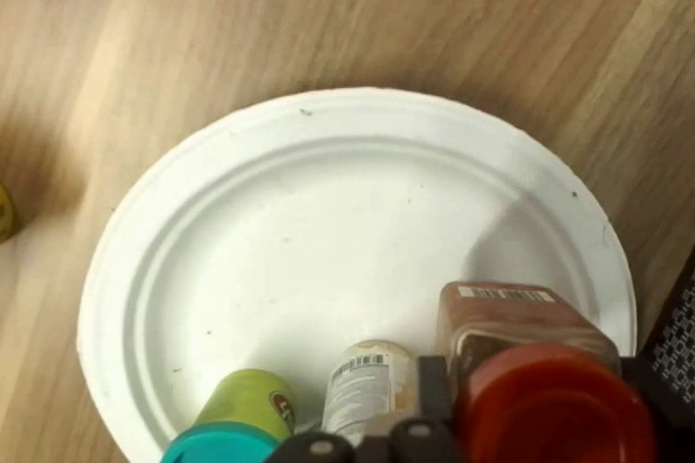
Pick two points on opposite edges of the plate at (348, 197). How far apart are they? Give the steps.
Physical size: about 19.7 cm
Opposite edges: (77, 330), (587, 189)
Apparent size = sqrt((587 - 77)^2 + (330 - 189)^2) = 529 px
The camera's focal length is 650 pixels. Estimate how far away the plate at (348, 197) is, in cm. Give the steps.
Distance = focal length * physical size / apparent size = 650 * 19.7 / 529 = 24.2 cm
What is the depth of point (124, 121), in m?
0.23
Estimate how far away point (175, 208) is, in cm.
22.8
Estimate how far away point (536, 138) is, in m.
0.24
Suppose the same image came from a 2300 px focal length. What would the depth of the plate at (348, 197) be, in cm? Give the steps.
Distance = focal length * physical size / apparent size = 2300 * 19.7 / 529 = 85.7 cm
